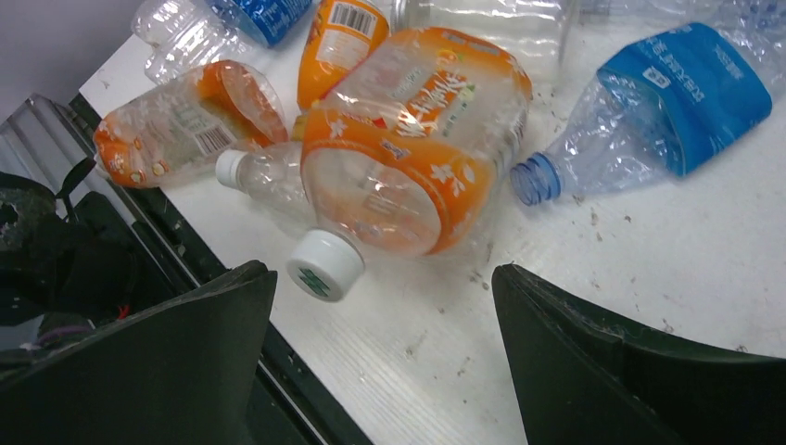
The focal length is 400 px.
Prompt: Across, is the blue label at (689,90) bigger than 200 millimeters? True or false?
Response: false

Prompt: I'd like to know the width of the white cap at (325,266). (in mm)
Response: 29 millimeters

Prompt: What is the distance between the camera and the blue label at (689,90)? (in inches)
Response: 9.7 inches

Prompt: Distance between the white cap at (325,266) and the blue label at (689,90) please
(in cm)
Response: 24.6 centimeters

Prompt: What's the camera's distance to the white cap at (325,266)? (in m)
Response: 0.170 meters

